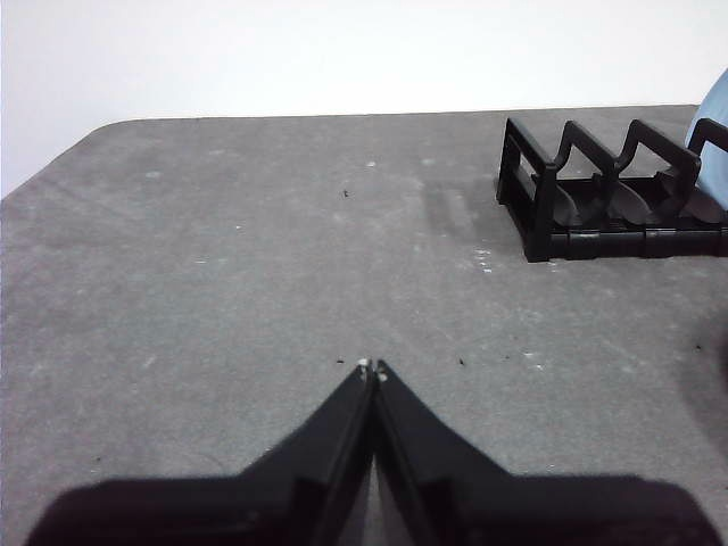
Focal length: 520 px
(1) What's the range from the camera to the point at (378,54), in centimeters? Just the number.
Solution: 71.9
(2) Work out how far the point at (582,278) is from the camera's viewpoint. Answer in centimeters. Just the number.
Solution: 37.5
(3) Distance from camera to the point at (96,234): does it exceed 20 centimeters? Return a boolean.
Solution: true
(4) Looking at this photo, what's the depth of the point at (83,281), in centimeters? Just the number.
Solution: 38.5
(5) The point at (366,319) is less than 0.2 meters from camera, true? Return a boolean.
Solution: false
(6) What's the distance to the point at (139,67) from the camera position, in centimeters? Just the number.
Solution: 70.6
